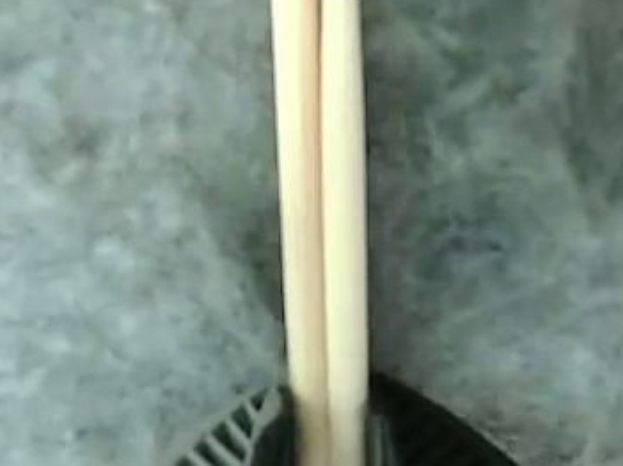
> depth of the spot at column 160, row 41
Tell me briefly.
Estimated at 4.5 inches.
> depth of the spot at column 75, row 153
Tell me briefly.
Estimated at 4.8 inches.
> depth of the spot at column 125, row 11
Tell me briefly.
Estimated at 4.5 inches.
> depth of the spot at column 371, row 135
Tell me briefly.
Estimated at 4.5 inches.
